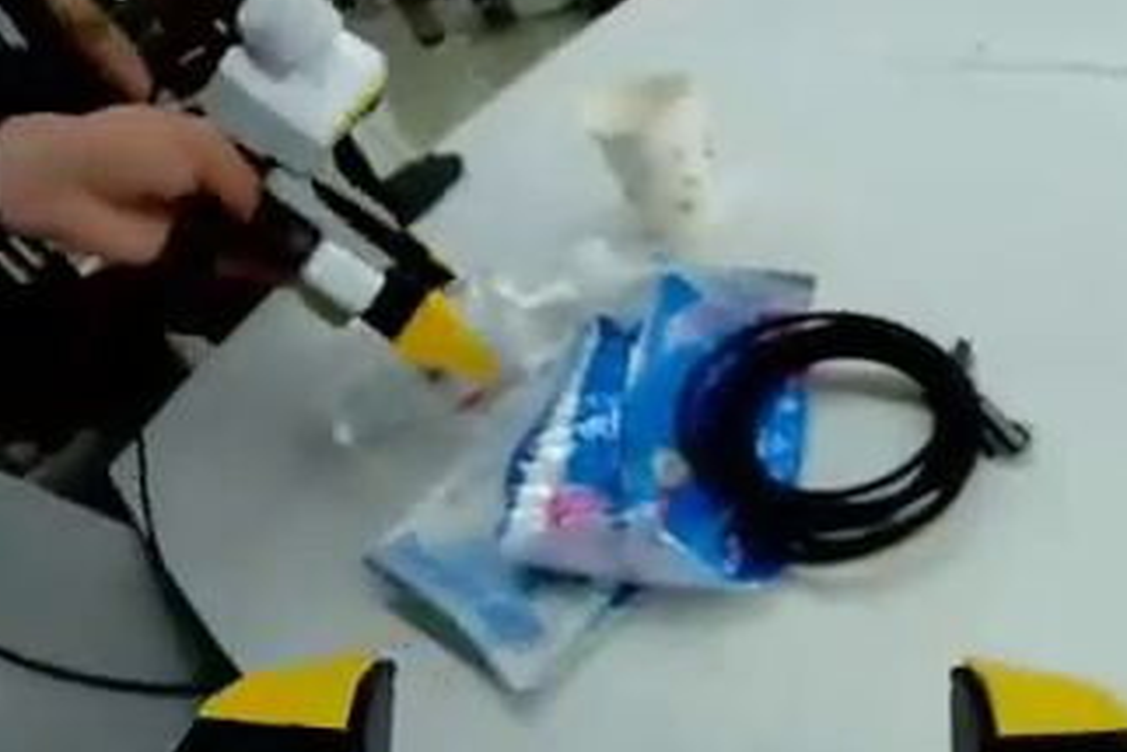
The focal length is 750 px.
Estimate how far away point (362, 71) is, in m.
0.29
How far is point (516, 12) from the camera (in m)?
3.95
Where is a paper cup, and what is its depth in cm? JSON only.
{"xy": [649, 124], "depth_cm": 38.6}
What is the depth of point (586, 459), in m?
0.29
